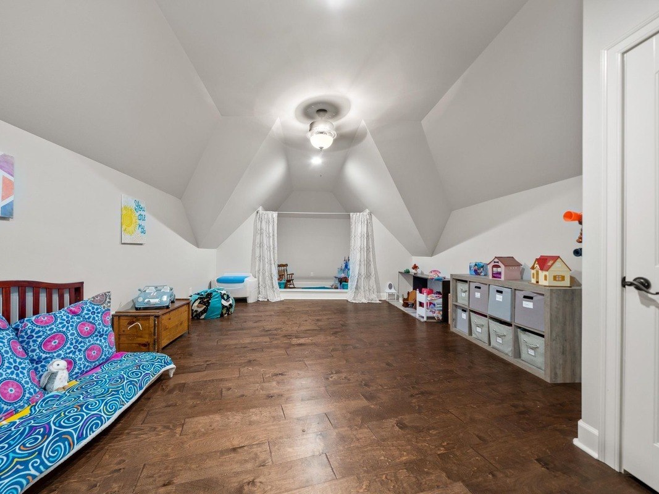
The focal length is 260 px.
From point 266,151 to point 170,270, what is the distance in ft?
7.60

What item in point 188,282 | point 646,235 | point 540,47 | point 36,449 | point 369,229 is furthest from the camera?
point 369,229

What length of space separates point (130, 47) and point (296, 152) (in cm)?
319

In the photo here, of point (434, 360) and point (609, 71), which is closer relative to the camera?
point (609, 71)

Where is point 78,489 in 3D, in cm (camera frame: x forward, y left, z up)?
(110, 113, -109)

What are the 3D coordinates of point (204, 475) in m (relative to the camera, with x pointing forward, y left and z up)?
(1.22, 0.60, -1.10)

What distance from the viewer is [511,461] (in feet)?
4.59

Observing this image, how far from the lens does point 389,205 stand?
4913 mm

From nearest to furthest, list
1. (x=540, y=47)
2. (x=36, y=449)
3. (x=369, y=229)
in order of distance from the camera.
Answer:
1. (x=36, y=449)
2. (x=540, y=47)
3. (x=369, y=229)

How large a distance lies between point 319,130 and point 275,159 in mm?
1548

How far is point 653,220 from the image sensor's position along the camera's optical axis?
4.20ft

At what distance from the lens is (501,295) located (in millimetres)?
2861

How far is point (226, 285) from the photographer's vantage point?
5102mm

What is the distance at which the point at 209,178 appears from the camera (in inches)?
153

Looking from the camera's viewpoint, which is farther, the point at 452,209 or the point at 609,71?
the point at 452,209

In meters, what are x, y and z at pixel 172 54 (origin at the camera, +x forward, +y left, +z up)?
(2.13, 1.33, 1.63)

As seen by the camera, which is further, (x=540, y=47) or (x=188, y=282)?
(x=188, y=282)

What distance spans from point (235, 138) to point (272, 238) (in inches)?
101

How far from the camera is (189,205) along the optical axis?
4.14 m

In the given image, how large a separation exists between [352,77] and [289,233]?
19.2ft

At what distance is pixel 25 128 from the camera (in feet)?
5.56

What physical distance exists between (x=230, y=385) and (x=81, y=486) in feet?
3.21

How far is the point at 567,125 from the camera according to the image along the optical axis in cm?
234
